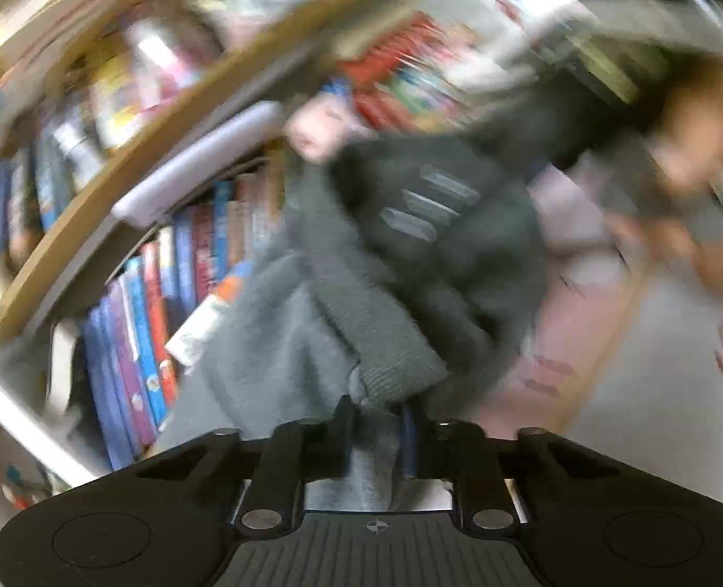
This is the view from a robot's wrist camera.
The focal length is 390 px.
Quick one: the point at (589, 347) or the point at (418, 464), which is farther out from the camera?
point at (589, 347)
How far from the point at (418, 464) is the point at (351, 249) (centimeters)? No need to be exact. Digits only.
8
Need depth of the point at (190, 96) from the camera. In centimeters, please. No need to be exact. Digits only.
40
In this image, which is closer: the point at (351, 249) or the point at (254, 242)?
point at (351, 249)
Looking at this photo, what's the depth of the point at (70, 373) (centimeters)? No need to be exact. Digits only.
40
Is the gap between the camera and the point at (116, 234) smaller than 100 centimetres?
yes
